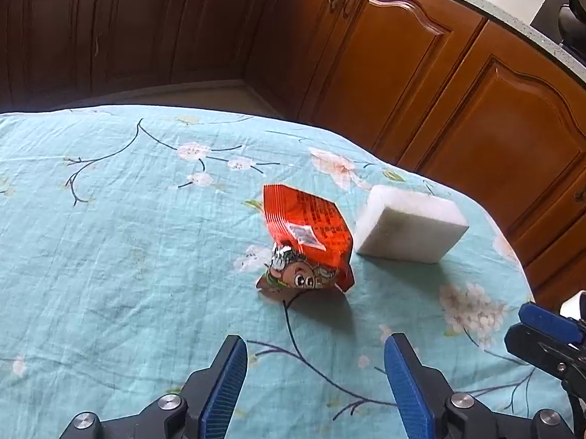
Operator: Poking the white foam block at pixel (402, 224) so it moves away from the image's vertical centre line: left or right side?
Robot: Left.
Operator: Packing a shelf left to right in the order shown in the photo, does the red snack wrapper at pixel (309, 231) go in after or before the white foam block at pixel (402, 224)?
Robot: Before.
